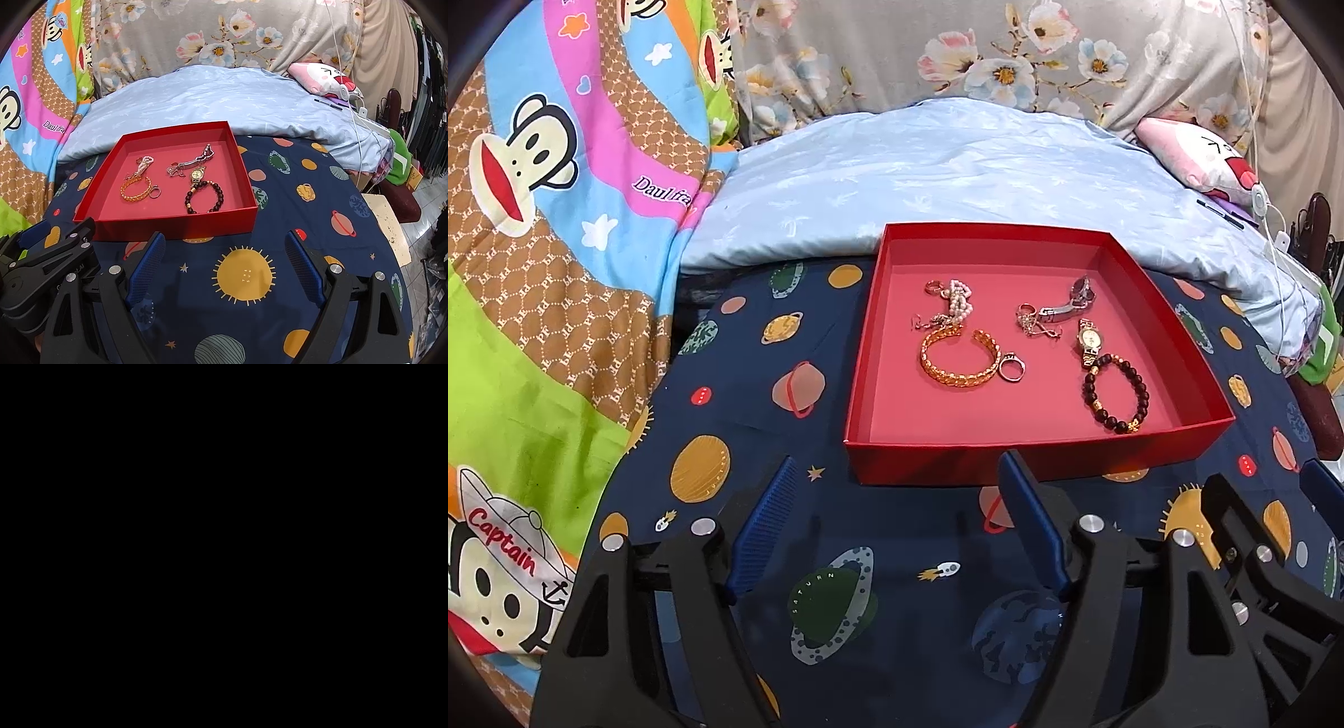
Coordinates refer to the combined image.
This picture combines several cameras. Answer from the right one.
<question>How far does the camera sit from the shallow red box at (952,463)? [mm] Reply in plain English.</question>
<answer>I'd estimate 163 mm.</answer>
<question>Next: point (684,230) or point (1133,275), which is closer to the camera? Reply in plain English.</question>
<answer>That's point (1133,275).</answer>
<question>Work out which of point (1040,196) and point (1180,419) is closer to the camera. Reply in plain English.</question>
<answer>Going with point (1180,419).</answer>
